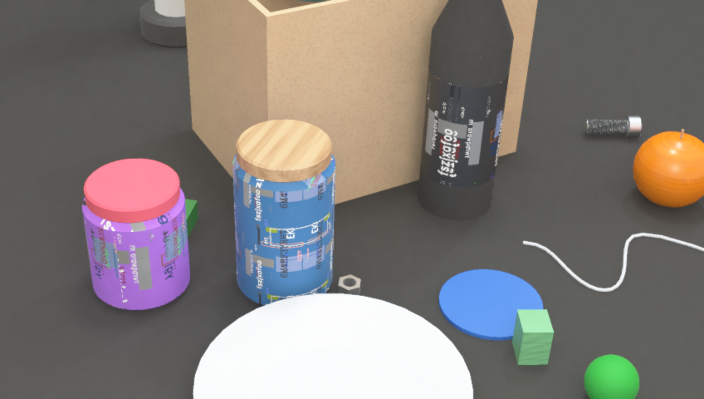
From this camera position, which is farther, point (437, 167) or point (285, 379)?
point (437, 167)

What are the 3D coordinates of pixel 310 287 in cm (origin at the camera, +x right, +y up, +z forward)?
(-3.6, -7.6, 90.5)

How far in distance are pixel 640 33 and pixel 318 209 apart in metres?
0.724

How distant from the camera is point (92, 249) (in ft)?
2.893

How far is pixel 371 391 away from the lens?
83.1cm

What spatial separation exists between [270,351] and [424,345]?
0.420 feet

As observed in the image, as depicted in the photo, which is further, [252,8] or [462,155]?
[462,155]

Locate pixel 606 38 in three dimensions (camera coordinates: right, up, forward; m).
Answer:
(0.340, 0.215, 1.390)

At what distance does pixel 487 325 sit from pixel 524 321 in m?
0.050

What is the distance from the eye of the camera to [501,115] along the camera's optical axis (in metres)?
0.988

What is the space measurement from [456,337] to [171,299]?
0.250 metres

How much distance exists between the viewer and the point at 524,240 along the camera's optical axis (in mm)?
1012

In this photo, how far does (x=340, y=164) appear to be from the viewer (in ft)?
3.370

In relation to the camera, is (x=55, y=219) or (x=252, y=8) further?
(x=55, y=219)

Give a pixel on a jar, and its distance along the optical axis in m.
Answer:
[136,233], 0.855 m

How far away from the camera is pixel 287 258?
0.878m

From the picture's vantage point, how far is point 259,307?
0.881 metres

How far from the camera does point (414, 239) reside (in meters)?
1.007
